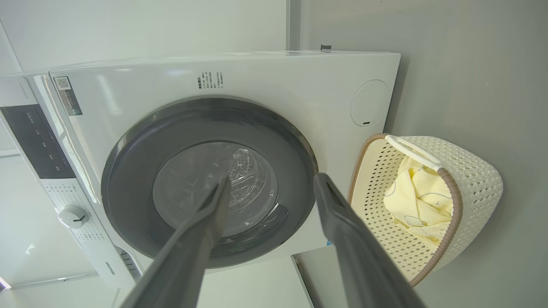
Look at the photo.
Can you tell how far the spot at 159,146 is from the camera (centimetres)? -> About 39.9 cm from the camera.
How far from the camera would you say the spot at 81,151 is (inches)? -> 15.2 in, roughly.
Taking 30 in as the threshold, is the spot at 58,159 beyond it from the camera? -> no
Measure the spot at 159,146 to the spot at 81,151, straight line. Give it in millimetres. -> I get 141 mm.
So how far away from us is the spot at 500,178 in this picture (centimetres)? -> It's 33.2 cm away.
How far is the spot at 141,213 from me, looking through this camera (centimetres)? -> Roughly 46.9 cm from the viewpoint.
